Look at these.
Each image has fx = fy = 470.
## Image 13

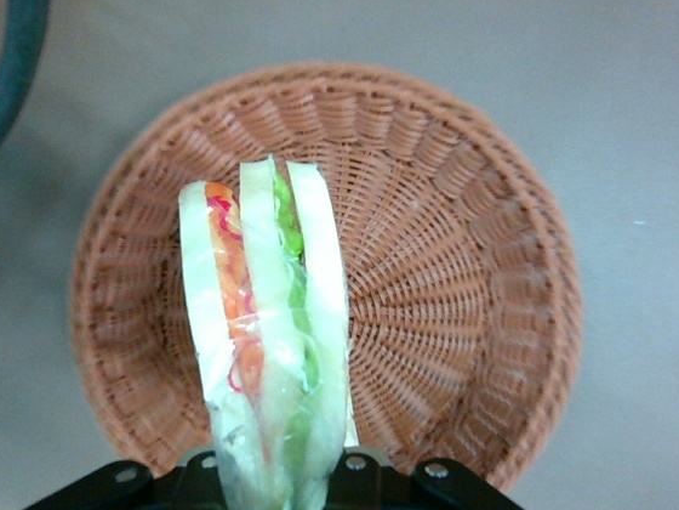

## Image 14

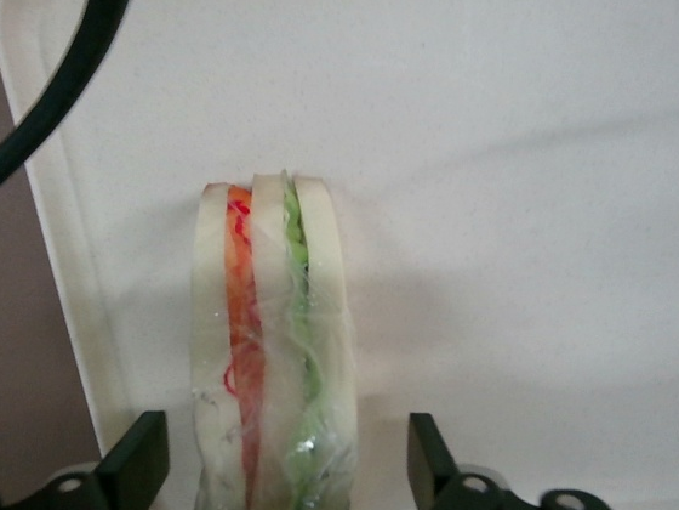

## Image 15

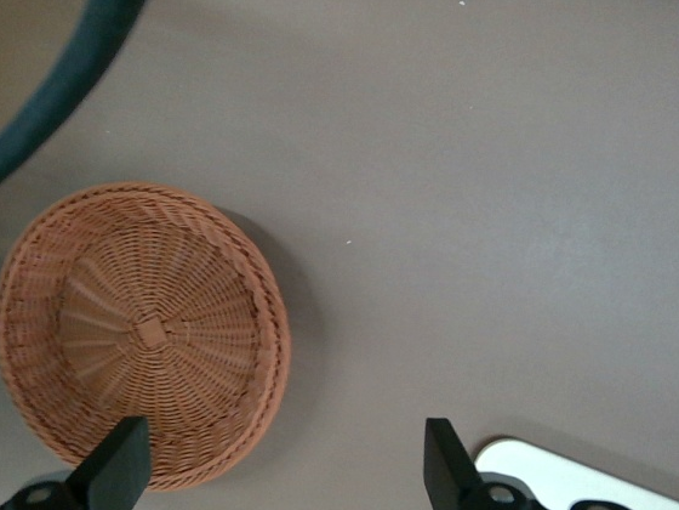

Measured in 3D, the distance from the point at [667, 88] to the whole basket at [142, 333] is 53.2 centimeters.
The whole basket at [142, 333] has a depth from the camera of 46.5 centimeters.
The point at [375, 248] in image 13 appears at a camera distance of 29.9 centimeters.
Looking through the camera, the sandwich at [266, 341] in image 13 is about 12.0 centimeters away.
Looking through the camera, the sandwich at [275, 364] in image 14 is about 14.7 centimeters away.
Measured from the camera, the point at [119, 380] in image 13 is 28.4 centimeters away.
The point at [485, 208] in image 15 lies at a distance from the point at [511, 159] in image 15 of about 4.9 centimeters.
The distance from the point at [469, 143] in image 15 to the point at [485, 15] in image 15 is 11.2 centimeters.
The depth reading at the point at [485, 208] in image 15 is 43.9 centimeters.
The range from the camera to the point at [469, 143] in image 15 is 43.7 centimeters.
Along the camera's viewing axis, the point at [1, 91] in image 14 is 19.1 centimeters out.
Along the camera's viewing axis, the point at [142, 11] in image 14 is 17.8 centimeters out.
